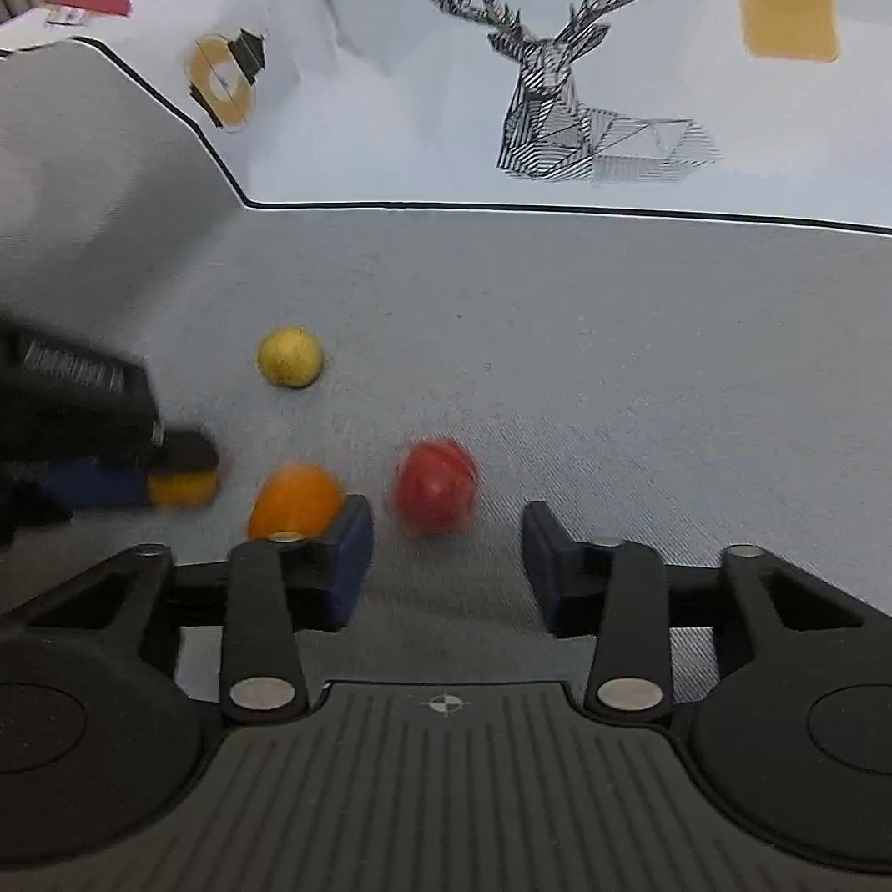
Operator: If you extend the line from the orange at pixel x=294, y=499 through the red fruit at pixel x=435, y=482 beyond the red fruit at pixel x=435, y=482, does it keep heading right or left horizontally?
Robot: Right
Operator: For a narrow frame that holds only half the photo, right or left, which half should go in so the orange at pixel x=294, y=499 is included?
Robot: Left
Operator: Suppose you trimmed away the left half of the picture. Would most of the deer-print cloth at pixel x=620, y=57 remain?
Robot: Yes
